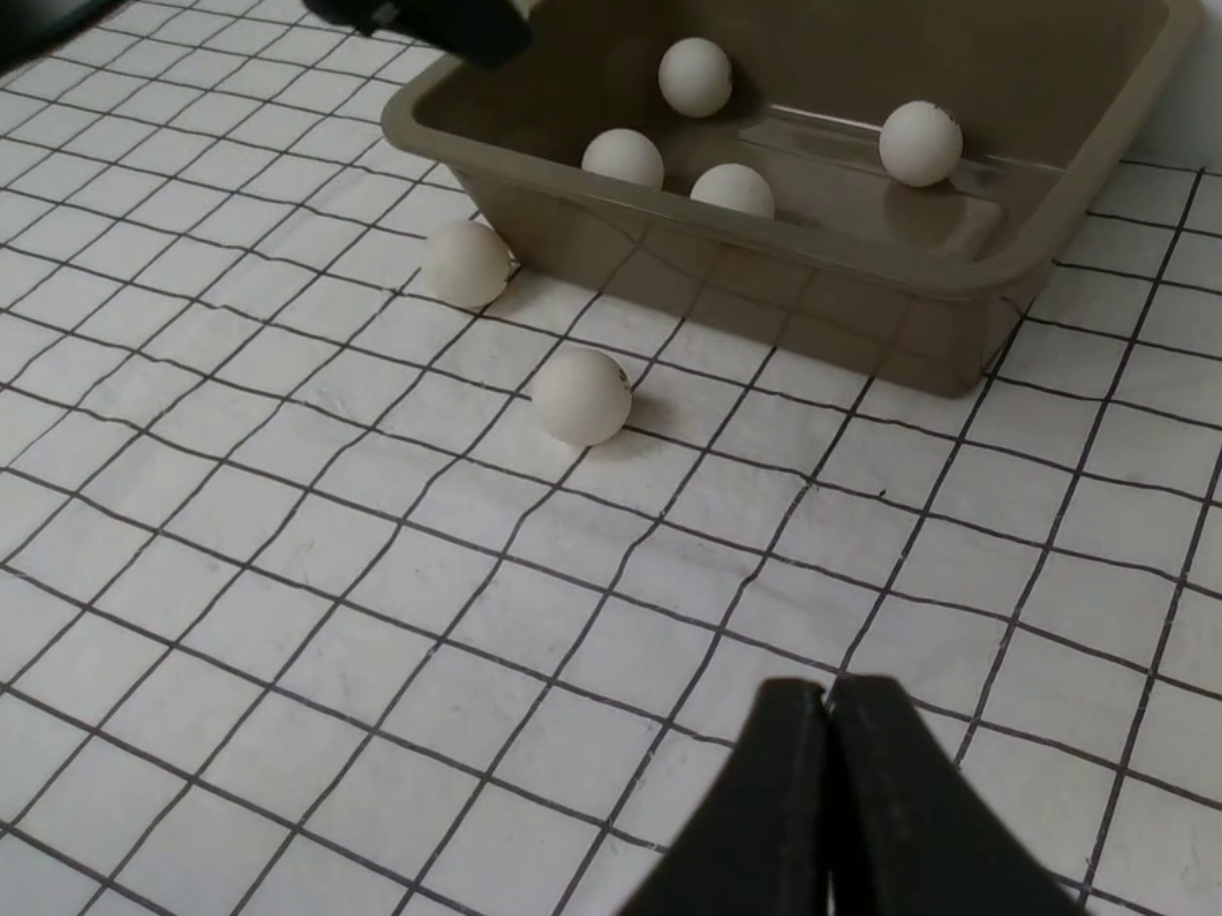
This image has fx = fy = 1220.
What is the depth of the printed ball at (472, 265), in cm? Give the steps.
Actual span ≈ 3.9 cm
Endpoints: (426, 251), (509, 278)
Apparent span = √((509 - 426)² + (278 - 251)²) = 87 px
Distance from the camera = focal length · actual span / apparent span = 1220 · 3.9 / 87 = 54.7 cm
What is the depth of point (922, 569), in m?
0.46
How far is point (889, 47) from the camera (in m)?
0.62
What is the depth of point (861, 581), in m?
0.46
